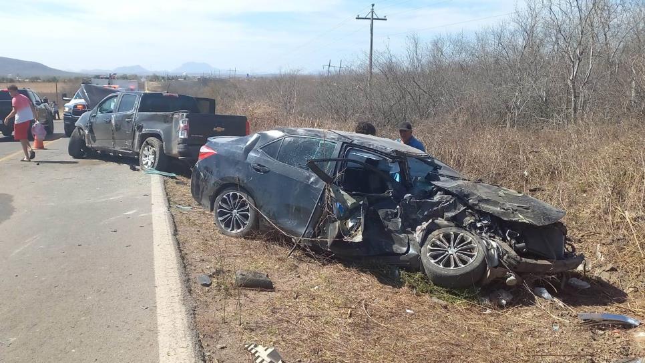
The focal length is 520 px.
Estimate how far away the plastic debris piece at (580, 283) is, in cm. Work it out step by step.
Edges: (568, 279), (590, 287)
True size ~ 25.0 cm
Size in pixels = sqrt((590 - 568)**2 + (287 - 279)**2) = 23 px
Distance from the camera = focal length * true size / size in pixels = 520 * 25.0 / 23 = 565.2 cm
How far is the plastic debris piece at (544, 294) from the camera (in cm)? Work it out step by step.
Edges: (533, 290), (553, 298)
True size ~ 22.1 cm
Size in pixels = sqrt((553 - 533)**2 + (298 - 290)**2) = 22 px
Distance from the camera = focal length * true size / size in pixels = 520 * 22.1 / 22 = 522.4 cm
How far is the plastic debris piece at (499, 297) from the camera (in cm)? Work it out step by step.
Edges: (489, 297), (513, 297)
True size ~ 23.4 cm
Size in pixels = 513 - 489 = 24 px
Distance from the camera = focal length * true size / size in pixels = 520 * 23.4 / 24 = 507.0 cm
